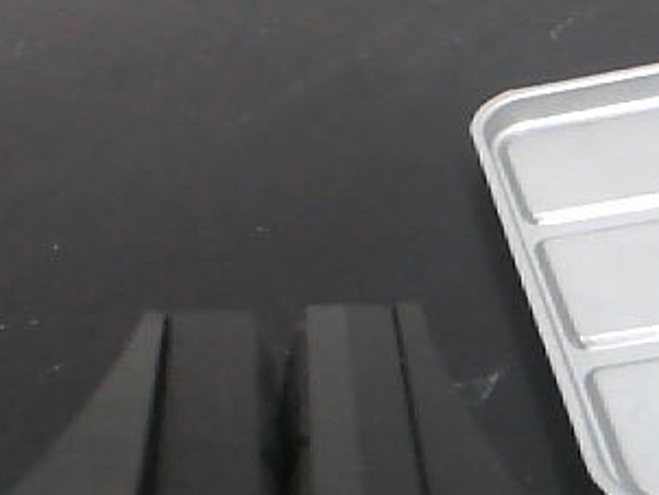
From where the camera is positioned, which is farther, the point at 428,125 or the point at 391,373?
the point at 428,125

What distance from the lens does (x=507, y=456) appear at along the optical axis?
26.7cm

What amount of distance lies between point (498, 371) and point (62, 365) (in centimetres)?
11.8

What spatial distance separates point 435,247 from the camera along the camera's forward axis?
0.310 metres

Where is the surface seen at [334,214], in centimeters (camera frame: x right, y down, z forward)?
(0.2, -1.0, 32.6)

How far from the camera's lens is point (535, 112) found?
339 millimetres

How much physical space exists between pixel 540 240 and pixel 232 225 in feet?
0.299

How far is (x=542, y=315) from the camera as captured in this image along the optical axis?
28.0 centimetres

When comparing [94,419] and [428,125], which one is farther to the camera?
[428,125]

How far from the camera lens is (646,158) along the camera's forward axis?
320 millimetres

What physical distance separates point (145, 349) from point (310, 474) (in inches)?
0.98

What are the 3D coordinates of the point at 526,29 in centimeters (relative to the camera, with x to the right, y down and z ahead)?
(7.0, -7.6, 37.6)

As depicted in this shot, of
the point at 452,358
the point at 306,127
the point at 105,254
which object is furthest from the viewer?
the point at 306,127

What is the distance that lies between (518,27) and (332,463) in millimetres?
310

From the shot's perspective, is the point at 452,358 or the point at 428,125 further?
the point at 428,125

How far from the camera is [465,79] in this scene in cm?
36.1

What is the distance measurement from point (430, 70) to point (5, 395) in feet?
0.570

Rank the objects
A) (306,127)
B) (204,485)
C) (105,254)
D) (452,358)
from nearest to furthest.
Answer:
(204,485), (452,358), (105,254), (306,127)

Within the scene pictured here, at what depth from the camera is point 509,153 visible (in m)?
0.329

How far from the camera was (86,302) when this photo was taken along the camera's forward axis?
316 millimetres

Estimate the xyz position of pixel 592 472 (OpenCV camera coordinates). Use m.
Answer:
(0.057, 0.048, 0.247)

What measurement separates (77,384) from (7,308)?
0.041 meters

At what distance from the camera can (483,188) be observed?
32.4 cm
